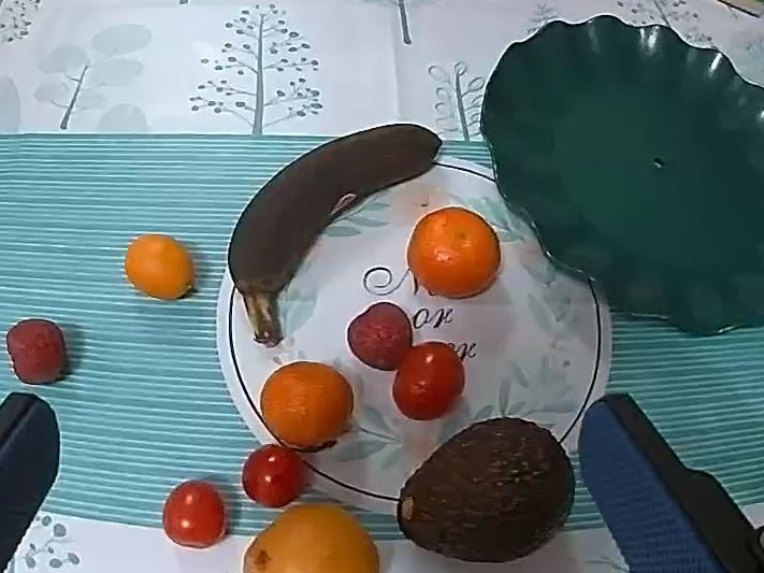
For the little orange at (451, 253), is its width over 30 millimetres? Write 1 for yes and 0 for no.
1
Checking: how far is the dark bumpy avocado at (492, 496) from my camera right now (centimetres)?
Around 22.5 centimetres.
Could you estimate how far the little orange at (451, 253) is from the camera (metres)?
Around 0.313 metres.
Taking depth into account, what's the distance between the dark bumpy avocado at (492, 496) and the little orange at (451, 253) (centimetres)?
Around 12.4 centimetres.
